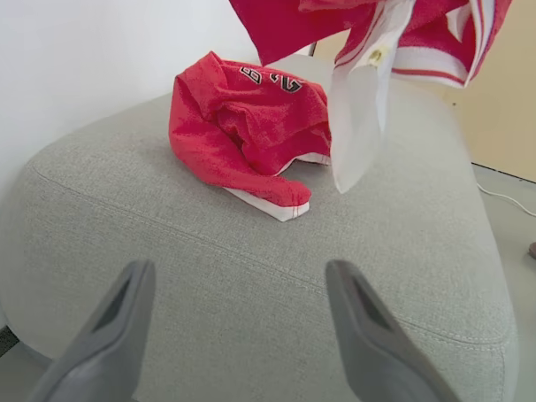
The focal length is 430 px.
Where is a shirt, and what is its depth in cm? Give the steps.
Pixel: (241, 116)
Edges: (171, 105), (315, 157)
Apparent size = √((315 - 171)² + (157 - 105)²) = 153 px
Physical size ≈ 15.7 cm
Depth = focal length · physical size / apparent size = 430 · 15.7 / 153 = 44.1 cm
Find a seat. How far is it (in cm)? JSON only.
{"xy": [259, 286], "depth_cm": 38.3}
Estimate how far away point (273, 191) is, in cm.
40.0
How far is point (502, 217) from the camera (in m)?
1.482
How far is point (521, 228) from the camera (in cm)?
142.6
